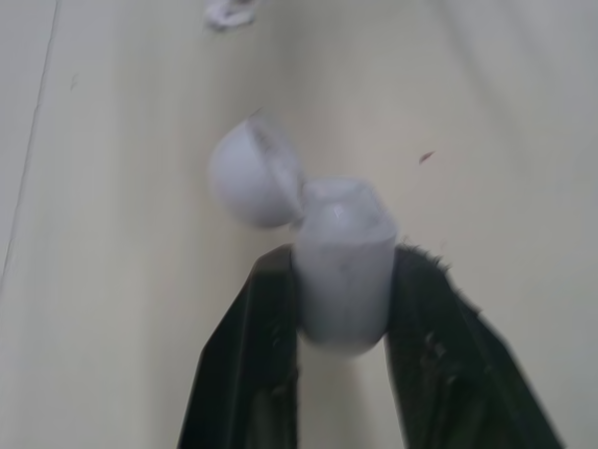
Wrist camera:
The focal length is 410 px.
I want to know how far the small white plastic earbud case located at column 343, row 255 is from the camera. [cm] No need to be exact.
7
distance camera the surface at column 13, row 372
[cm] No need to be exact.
20
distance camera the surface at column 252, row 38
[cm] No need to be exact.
27
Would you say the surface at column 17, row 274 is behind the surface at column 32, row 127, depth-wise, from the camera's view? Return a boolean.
false
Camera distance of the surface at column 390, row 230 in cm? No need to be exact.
8
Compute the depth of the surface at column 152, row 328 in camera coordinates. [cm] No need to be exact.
19
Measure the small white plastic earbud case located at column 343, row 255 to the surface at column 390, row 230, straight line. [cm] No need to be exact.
1
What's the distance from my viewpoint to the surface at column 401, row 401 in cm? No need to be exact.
8
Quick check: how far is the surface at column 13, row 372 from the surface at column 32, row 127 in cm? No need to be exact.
16
